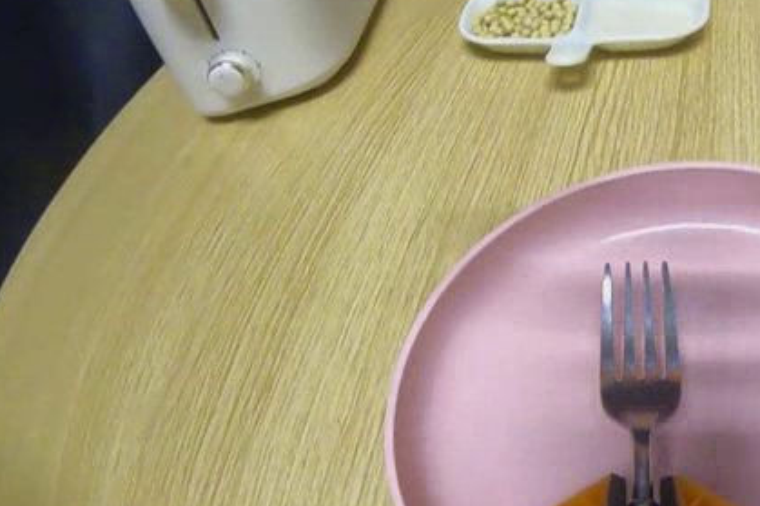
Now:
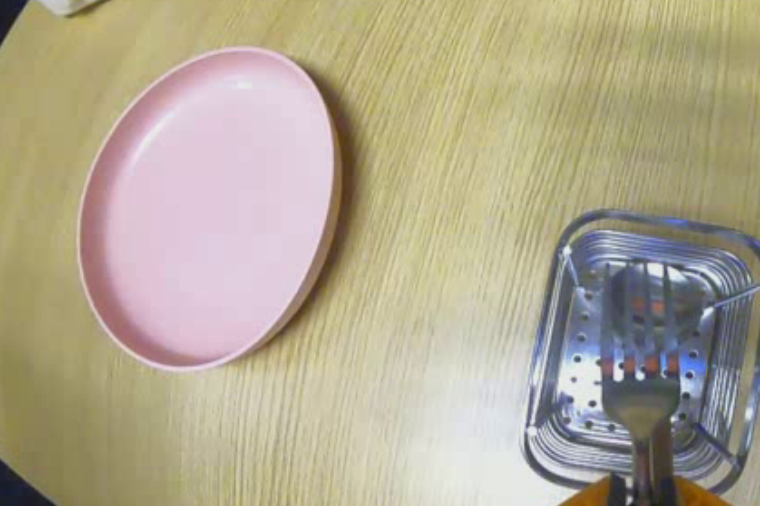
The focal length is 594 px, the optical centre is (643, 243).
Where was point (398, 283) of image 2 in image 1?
out of view
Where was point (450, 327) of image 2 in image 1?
out of view
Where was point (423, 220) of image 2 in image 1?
out of view
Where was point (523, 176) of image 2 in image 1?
out of view
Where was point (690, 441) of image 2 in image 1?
out of view
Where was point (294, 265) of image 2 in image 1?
out of view
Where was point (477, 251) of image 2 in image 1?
out of view
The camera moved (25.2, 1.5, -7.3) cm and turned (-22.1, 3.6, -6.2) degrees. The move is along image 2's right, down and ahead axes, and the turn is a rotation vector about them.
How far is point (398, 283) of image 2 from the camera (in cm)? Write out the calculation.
Same point in image 1: out of view, so can't triangulate
Depth by eye: about 27.8 cm
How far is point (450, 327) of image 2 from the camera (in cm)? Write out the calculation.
Same point in image 1: out of view, so can't triangulate
Depth by eye: about 27.5 cm
